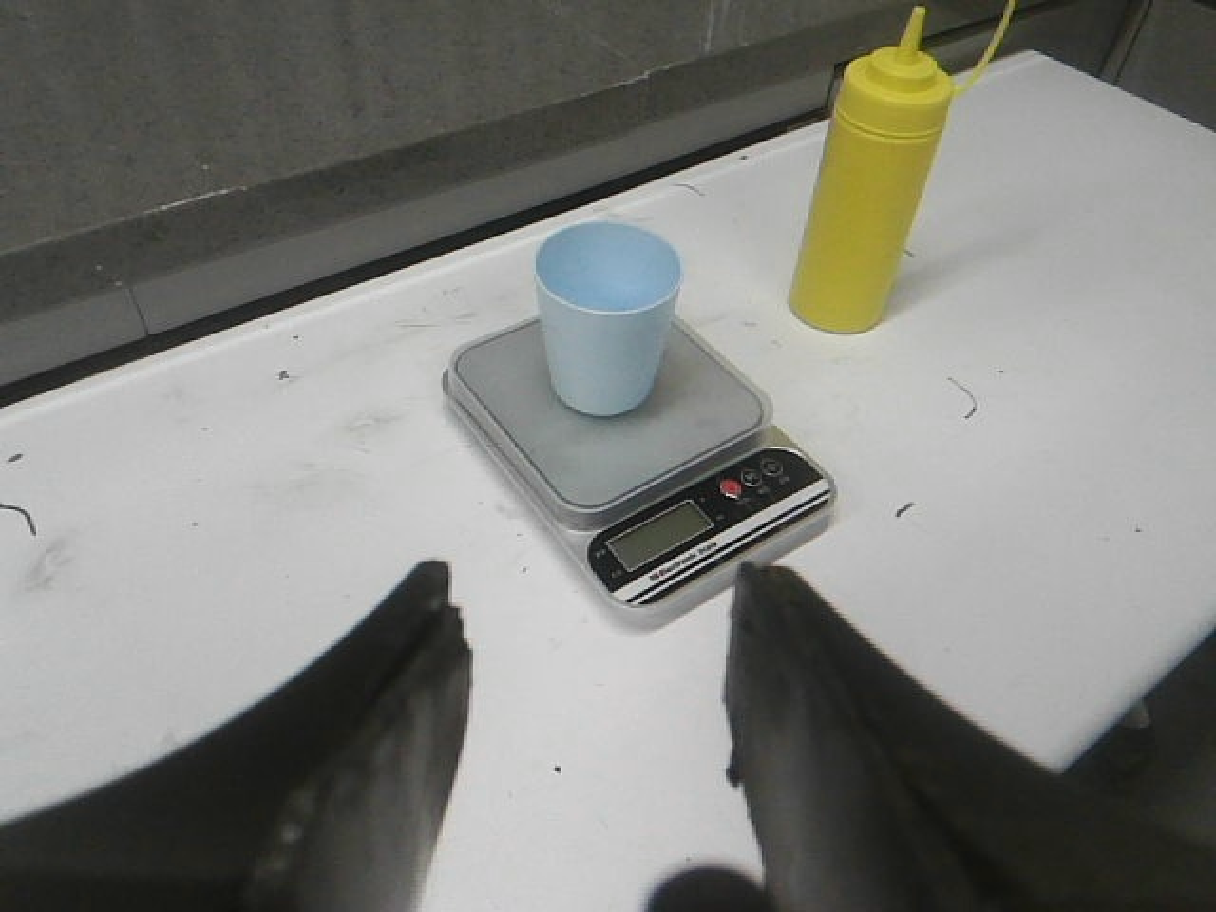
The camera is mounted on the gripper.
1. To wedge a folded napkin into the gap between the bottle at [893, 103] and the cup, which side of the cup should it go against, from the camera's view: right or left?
right
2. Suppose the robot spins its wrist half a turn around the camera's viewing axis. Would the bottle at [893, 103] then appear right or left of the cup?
left
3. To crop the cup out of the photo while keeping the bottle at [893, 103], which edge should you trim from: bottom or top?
bottom
